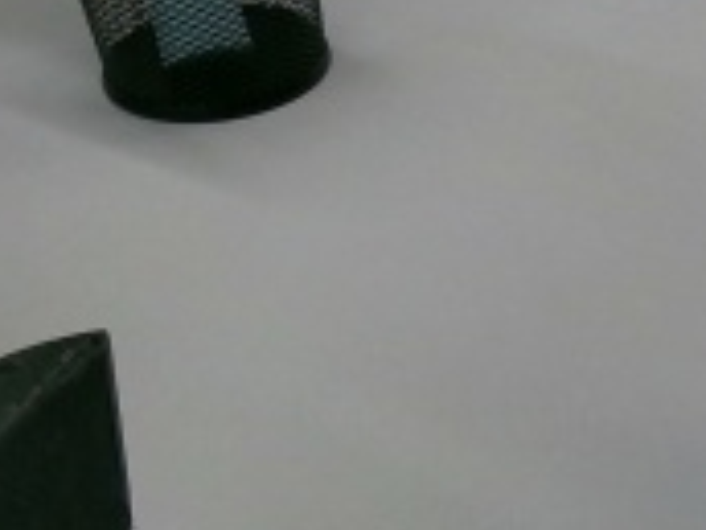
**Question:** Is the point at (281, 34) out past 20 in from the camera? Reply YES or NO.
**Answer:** NO

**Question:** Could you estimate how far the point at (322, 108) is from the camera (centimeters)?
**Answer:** roughly 31.4 cm

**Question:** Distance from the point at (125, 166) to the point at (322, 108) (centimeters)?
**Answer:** roughly 6.8 cm

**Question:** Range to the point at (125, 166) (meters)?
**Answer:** roughly 0.295 m

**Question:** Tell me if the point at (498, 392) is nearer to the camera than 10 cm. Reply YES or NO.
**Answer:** NO

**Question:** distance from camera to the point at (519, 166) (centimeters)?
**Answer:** roughly 27.6 cm

